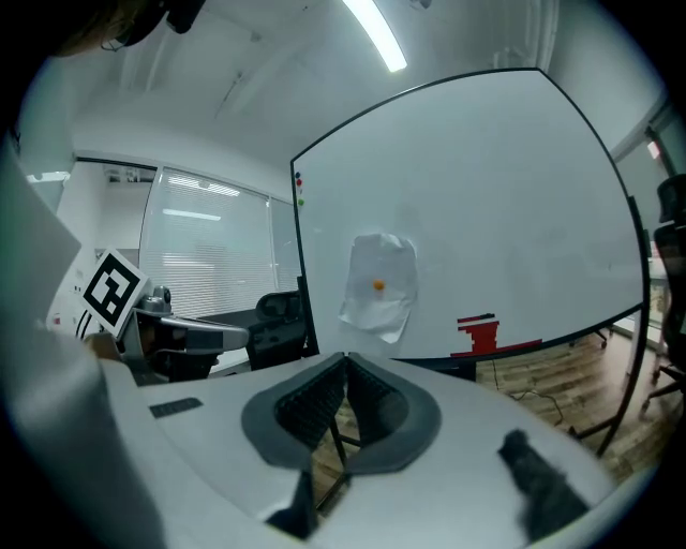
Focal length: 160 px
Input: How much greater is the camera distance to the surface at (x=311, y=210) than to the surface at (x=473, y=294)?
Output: 27.4 cm
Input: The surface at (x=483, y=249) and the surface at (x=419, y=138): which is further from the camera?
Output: the surface at (x=419, y=138)
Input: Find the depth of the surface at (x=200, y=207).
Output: 123.8 cm
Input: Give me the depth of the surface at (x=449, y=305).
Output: 36.2 cm
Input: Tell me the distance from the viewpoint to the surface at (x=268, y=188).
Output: 198.7 cm
